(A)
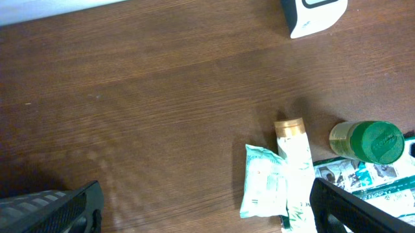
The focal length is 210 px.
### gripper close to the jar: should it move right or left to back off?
left

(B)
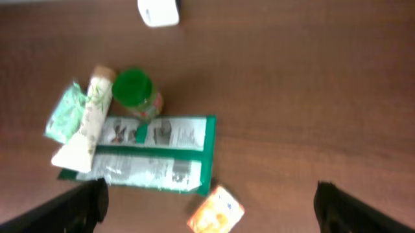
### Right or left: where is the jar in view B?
left

